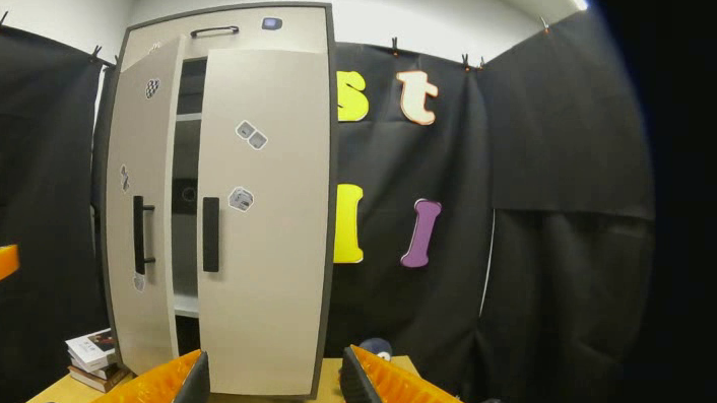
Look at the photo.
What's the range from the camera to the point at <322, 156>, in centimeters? 56.5 cm
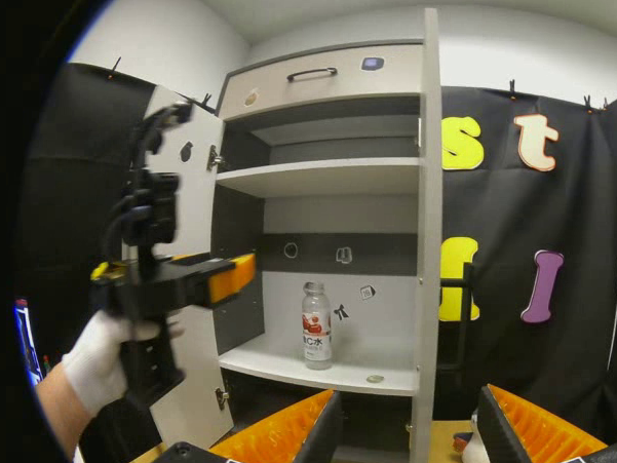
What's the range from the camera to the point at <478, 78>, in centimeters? 102.6 cm
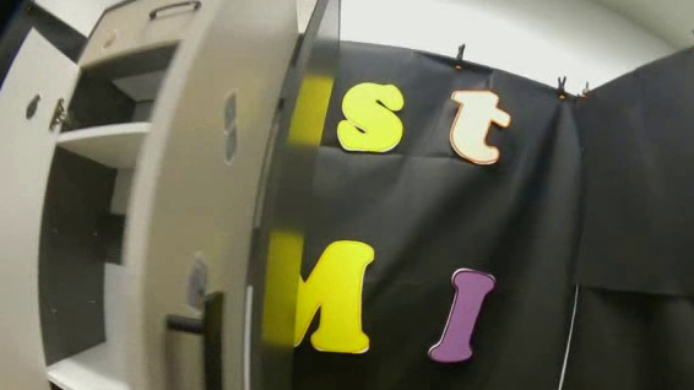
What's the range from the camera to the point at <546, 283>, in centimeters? 96.5 cm
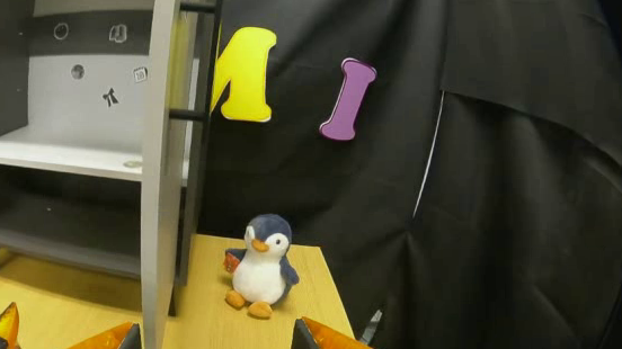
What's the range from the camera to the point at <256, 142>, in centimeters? 108.3 cm
